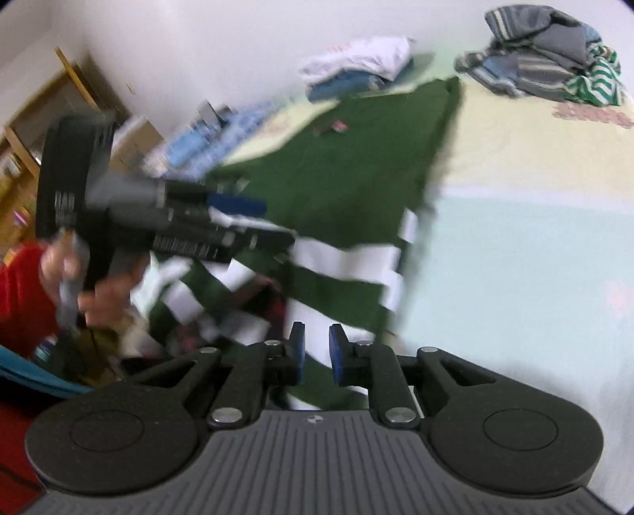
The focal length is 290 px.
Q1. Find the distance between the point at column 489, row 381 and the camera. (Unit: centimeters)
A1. 6.2

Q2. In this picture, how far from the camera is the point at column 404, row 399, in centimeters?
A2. 6.1

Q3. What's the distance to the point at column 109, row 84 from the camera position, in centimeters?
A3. 147.4

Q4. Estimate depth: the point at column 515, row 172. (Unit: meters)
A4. 0.222

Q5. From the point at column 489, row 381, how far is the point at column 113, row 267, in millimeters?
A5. 248

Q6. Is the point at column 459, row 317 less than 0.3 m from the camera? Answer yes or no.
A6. Yes

